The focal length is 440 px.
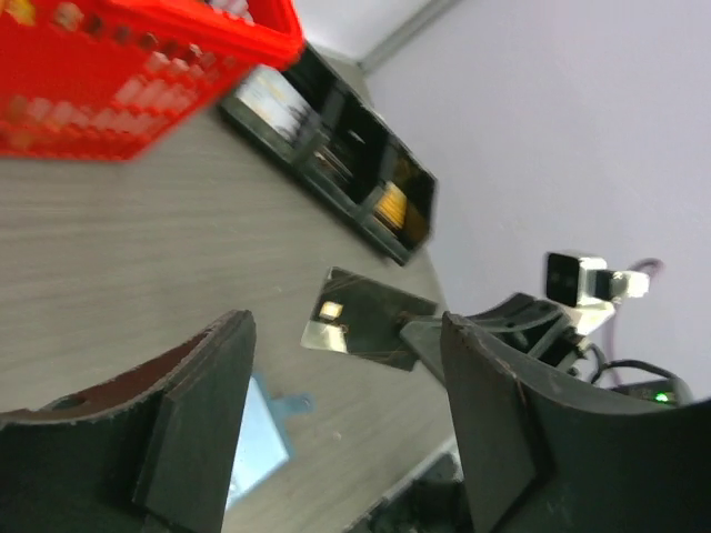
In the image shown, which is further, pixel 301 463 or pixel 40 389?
pixel 301 463

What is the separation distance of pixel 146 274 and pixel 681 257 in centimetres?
70.4

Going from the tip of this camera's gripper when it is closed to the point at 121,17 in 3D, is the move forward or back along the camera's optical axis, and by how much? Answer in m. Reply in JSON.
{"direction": "forward", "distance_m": 0.086}

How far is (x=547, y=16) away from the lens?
0.70 meters

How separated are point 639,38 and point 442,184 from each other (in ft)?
1.20

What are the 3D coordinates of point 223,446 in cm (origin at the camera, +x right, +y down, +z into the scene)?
(-3.4, 4.6, 11.2)

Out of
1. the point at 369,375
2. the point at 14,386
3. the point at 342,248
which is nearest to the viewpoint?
the point at 14,386

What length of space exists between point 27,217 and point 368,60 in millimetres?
729

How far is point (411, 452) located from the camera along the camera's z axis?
0.61 m

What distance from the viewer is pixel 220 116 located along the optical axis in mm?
559

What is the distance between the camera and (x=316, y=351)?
1.794ft

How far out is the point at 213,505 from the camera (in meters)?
0.10

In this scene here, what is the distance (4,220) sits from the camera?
353 millimetres

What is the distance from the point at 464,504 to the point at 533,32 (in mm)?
721

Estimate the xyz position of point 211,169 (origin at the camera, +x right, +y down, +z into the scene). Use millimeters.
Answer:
(-174, -119, 521)

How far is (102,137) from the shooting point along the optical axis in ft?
1.24

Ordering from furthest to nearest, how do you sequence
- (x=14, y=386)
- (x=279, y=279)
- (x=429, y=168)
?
(x=429, y=168)
(x=279, y=279)
(x=14, y=386)

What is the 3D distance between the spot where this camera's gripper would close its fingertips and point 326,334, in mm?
144

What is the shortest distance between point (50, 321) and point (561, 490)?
403mm

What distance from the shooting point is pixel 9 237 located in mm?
351

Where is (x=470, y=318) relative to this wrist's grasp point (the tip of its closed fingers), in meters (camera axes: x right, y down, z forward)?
(0.088, 0.019, 0.176)

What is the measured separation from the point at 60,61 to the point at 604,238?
711 mm

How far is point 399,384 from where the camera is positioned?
642 mm

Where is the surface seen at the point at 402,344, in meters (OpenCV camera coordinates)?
(0.032, 0.053, 0.303)

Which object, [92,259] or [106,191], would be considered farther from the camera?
[106,191]

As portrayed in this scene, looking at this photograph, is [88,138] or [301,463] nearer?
[88,138]

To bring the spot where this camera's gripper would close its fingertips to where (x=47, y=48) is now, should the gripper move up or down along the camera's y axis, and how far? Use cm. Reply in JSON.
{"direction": "up", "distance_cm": 14.9}
